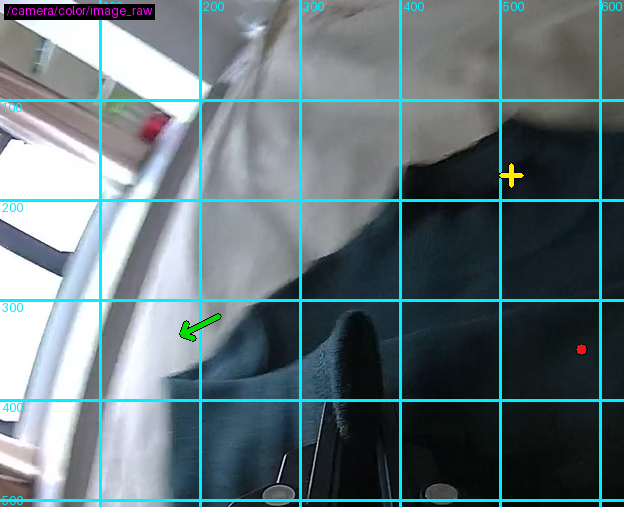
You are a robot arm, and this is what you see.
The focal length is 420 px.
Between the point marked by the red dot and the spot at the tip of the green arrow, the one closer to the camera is the point marked by the red dot.
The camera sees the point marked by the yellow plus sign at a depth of 21 cm.
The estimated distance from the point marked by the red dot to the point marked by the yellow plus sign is 11 cm.
